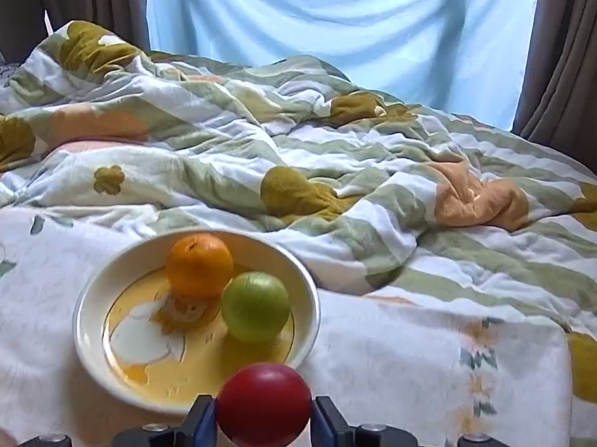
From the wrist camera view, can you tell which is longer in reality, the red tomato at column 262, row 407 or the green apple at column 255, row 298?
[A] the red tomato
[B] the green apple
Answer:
B
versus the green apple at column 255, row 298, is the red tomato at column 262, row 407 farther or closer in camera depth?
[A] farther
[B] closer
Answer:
B
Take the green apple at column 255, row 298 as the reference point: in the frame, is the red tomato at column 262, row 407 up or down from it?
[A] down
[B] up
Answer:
A
